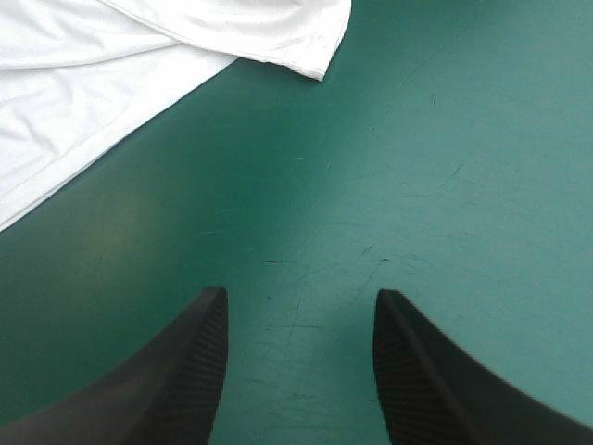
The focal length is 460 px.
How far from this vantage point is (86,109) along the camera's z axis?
1.224 ft

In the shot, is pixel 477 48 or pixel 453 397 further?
pixel 477 48

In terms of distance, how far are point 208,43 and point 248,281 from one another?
19.4 cm

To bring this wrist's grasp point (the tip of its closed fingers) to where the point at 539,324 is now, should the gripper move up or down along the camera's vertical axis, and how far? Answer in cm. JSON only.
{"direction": "down", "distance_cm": 4.3}

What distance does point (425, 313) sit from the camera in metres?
0.29

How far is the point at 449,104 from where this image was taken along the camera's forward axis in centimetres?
32.8

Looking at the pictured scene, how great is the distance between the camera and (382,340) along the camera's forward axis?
11.0 cm

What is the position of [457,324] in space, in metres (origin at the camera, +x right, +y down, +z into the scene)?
(0.102, 0.078, 0.290)

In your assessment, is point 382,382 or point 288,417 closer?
point 382,382

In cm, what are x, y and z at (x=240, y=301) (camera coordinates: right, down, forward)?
(-3.8, 6.9, 31.5)

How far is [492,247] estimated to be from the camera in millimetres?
299

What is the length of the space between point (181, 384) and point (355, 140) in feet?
0.89

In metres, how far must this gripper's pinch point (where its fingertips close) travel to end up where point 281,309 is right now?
0.19

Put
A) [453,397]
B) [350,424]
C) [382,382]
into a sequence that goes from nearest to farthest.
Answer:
[453,397] → [382,382] → [350,424]

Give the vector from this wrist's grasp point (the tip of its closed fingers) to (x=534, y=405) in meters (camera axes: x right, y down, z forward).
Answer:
(0.035, -0.001, -0.051)

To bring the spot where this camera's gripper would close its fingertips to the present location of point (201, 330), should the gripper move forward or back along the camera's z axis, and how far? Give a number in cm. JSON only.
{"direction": "back", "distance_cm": 2.8}

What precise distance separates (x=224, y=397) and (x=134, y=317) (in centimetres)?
8.4

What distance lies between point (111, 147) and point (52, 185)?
5.4cm

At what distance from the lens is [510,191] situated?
0.31 meters

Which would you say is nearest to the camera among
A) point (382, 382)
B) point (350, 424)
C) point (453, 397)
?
point (453, 397)

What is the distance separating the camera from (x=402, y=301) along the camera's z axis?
111 millimetres

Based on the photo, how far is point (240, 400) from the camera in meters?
0.30

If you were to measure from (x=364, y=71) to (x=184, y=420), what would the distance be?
30.5 cm

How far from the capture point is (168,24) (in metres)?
0.38

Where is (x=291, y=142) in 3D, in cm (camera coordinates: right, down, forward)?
(-0.3, -4.4, 34.0)

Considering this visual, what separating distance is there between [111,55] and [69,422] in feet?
1.19
